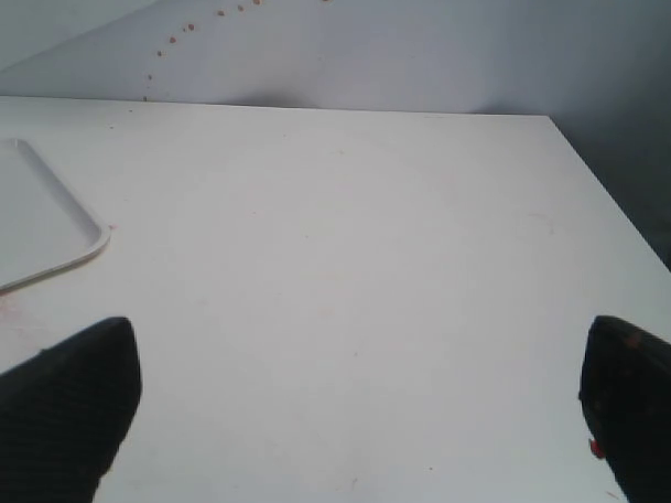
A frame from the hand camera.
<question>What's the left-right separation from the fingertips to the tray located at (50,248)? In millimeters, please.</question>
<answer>left by 236 millimeters</answer>
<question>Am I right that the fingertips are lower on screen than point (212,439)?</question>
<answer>no</answer>
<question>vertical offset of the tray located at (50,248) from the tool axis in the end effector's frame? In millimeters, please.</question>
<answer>down by 90 millimeters</answer>
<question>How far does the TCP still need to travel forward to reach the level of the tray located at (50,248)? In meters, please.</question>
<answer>approx. 0.302 meters</answer>
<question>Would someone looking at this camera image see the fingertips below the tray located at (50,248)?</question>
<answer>yes</answer>
